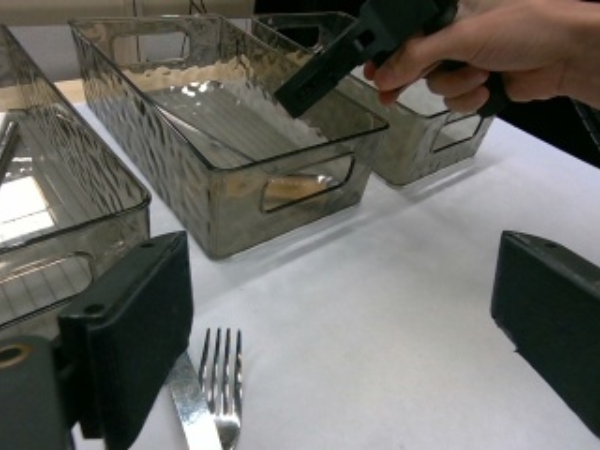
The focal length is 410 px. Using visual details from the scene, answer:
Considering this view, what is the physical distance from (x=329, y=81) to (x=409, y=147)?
12.5 cm

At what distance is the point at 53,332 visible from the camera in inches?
8.24

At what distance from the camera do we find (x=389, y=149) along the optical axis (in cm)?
37.3

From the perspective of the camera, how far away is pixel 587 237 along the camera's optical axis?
37.9 cm

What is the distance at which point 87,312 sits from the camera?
6.2 centimetres

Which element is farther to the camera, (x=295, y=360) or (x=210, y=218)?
(x=210, y=218)

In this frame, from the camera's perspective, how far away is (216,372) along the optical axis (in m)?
0.221

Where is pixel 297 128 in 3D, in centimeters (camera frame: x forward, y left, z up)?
(40.0, 0.2, 9.5)

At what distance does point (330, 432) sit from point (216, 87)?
0.397m

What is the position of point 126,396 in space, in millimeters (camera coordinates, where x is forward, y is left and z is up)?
(65, 27, -27)

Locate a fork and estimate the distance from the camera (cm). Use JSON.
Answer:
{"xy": [224, 385], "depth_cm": 21.6}

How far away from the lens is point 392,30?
0.225 m

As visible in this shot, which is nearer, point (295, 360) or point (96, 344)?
point (96, 344)

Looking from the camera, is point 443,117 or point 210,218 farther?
point 443,117

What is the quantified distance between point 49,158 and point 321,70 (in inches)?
9.09

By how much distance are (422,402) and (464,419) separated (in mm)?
24

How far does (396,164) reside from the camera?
374mm

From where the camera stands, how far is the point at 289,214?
0.981 feet
